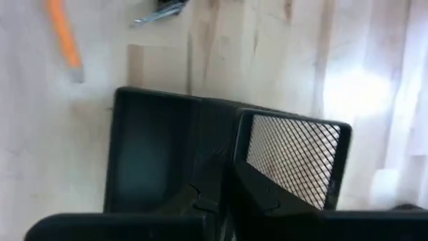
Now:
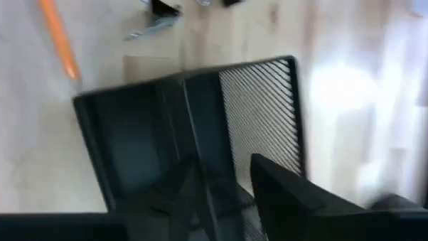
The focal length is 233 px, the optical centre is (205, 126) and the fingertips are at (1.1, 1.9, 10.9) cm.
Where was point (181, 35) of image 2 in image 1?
[189, 24]
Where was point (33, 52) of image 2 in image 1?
[34, 39]
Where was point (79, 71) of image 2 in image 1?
[81, 63]
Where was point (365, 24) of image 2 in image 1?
[387, 21]
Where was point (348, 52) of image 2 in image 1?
[366, 52]
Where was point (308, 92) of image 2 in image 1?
[321, 91]
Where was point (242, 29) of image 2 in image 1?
[253, 21]
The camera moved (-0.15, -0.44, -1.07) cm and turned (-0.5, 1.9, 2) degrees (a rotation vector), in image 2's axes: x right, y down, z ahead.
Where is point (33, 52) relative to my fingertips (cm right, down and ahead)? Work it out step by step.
In image 1: (34, 39)
Lens distortion: small
Without the rotation = (34, 39) rotated by (0.5, -1.9, -2) degrees = (18, 41)
Disparity in x = 18 - 33 = -15 px
Pixels from centre = 18 - 205 = -187 px
Depth = (focal length * move right - pixels from centre * move ahead) / disparity = (233 * (-0.15) - (-187) * (-1.07)) / (-15) = (-34.95 - 200.09) / (-15) = -235.04 / (-15) = 15.7 cm
Right of the camera ≈ -11.7 cm
Down from the camera ≈ -5.1 cm
Offset = (right, down, depth) - fingertips = (-11.7, -5.1, 15.7) - (1.1, 1.9, 10.9) = (-12.8, -7.0, 4.8) cm
Between the fingers? no
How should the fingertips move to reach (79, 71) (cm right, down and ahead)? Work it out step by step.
In image 1: (81, 63)
Lens distortion: small
Without the rotation = (81, 63) rotated by (0.5, -1.9, -2) degrees = (68, 64)
Disparity in x = 68 - 79 = -11 px
Pixels from centre = 68 - 205 = -137 px
Depth = (focal length * move right - pixels from centre * move ahead) / disparity = (233 * (-0.15) - (-137) * (-1.07)) / (-11) = (-34.95 - 146.59) / (-11) = -181.54 / (-11) = 16.5 cm
Right of the camera = (x - centre x) * depth / focal length = (79 - 205) * 16.5 / 233 = -8.9 cm
Down from the camera = (y - centre y) * depth / focal length = (71 - 126) * 16.5 / 233 = -3.9 cm
Offset = (right, down, depth) - fingertips = (-8.9, -3.9, 16.5) - (1.1, 1.9, 10.9) = (-10.0, -5.8, 5.6) cm
Between the fingers? no
